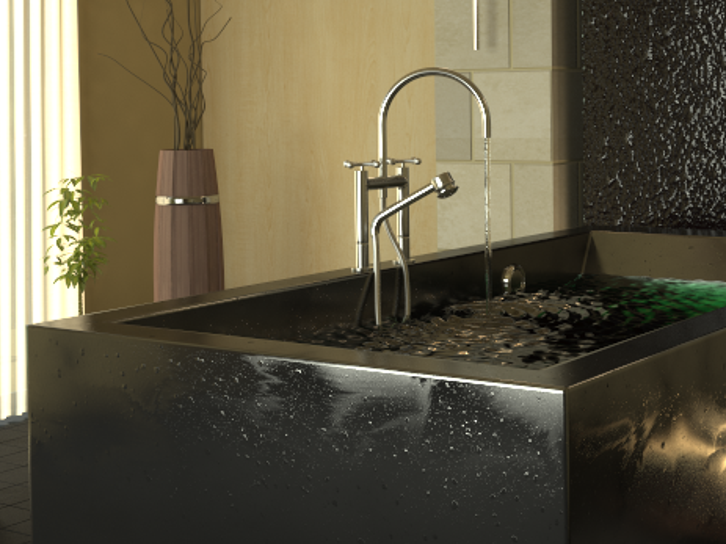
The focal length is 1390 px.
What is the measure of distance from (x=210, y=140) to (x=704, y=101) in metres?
2.36

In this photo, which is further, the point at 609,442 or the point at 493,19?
the point at 493,19

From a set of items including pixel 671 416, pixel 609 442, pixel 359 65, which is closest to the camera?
pixel 609 442

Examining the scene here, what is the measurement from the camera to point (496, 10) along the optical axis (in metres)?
4.58

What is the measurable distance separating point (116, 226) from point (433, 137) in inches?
51.8

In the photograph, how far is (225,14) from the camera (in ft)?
18.8

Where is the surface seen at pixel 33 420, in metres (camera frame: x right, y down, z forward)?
(-0.57, 0.26, 2.49)

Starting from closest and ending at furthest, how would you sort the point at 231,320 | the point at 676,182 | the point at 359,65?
1. the point at 231,320
2. the point at 676,182
3. the point at 359,65

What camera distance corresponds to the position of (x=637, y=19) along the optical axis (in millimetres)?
4296

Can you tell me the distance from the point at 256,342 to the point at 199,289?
255 cm

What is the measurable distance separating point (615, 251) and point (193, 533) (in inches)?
77.2

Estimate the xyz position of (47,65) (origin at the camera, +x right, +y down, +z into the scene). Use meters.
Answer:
(-1.16, -0.76, 5.12)

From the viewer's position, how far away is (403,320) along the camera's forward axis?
319cm

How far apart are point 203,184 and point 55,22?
37.7 inches

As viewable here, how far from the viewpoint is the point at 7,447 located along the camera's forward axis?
4.75 metres

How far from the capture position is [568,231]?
13.1 feet

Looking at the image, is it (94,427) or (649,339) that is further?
(94,427)

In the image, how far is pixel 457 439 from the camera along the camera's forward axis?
1958 mm

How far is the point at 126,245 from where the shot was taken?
5566 mm

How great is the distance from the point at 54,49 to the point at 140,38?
0.49 m

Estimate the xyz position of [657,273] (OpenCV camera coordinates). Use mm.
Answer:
(813, 5, 3810)

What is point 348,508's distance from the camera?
2.09 metres
